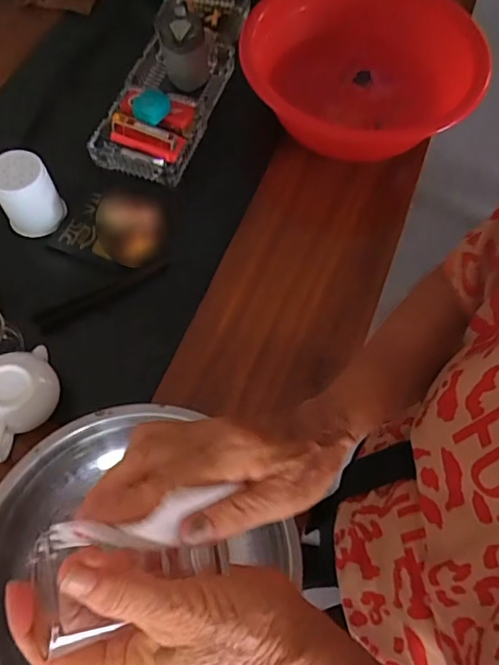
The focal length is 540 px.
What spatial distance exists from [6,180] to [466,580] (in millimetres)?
568

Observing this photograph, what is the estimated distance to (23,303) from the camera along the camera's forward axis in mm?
599

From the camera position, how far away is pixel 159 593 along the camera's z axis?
237mm

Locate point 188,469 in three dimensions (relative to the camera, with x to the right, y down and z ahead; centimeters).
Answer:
(-3.0, 6.7, 26.7)

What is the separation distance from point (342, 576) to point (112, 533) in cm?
24.3

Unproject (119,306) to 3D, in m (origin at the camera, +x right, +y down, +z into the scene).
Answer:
(-0.146, -0.030, 0.608)

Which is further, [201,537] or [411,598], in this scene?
[411,598]

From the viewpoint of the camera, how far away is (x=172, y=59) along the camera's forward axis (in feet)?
2.288

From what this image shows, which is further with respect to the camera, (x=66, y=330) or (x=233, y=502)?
(x=66, y=330)

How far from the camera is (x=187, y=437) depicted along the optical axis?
0.292m

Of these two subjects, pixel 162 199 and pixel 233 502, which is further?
pixel 162 199

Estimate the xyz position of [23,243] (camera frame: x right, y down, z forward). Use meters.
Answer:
(-0.266, -0.105, 0.639)

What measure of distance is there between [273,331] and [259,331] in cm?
1.5

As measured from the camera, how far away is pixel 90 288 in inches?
24.17

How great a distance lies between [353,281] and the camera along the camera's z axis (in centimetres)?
63.2

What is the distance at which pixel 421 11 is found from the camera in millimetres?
715

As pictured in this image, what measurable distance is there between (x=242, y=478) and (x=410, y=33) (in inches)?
27.37

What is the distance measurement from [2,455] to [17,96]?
1.575 ft

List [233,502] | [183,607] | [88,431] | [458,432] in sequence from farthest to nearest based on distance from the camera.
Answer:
[88,431]
[458,432]
[233,502]
[183,607]

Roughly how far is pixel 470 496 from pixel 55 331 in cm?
45.6

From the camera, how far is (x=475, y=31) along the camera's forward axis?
68.5 centimetres

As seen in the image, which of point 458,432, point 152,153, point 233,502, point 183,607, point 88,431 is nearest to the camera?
point 183,607

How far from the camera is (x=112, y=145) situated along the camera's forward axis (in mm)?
670
